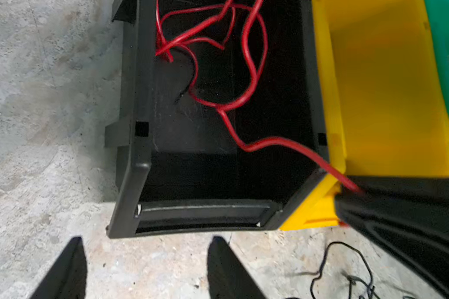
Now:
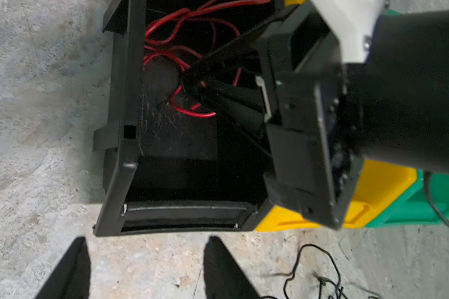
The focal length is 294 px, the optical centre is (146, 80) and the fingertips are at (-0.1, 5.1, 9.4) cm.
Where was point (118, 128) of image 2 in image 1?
[129, 125]
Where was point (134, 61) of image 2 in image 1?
[145, 51]
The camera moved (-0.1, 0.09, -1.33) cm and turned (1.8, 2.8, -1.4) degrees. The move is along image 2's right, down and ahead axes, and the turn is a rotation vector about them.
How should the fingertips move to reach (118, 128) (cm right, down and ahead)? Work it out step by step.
In image 1: (129, 125)
Lens distortion: small
With the camera's turn undone = (129, 125) rotated by (-1.8, -2.8, 1.4) degrees = (113, 134)
Shift in y = 134 − 128 = 6 px, too small to triangulate
Estimated depth ≈ 15.8 cm
Right of the camera ≈ -1.5 cm
Down from the camera ≈ 2.4 cm
From the fingertips = (right, down, depth) − fingertips = (-1.5, 2.4, 15.8) − (-0.1, 5.1, 9.4) = (-1.4, -2.7, 6.4) cm
Would the fingertips close on that exact spot? no
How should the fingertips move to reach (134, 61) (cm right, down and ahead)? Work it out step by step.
In image 1: (145, 51)
Lens distortion: small
With the camera's turn undone = (145, 51) rotated by (-1.8, -2.8, 1.4) degrees = (131, 60)
Shift in x = 131 − 134 = -3 px, too small to triangulate
Estimated depth ≈ 16.3 cm
Right of the camera = (x − centre x) × depth ÷ focal length = (134 − 146) × 16.3 ÷ 294 = -0.7 cm
Down from the camera = (y − centre y) × depth ÷ focal length = (61 − 80) × 16.3 ÷ 294 = -1.1 cm
From the fingertips = (right, down, depth) − fingertips = (-0.7, -1.1, 16.3) − (-0.1, 5.1, 9.4) = (-0.6, -6.2, 6.9) cm
Would the fingertips close on that exact spot? no
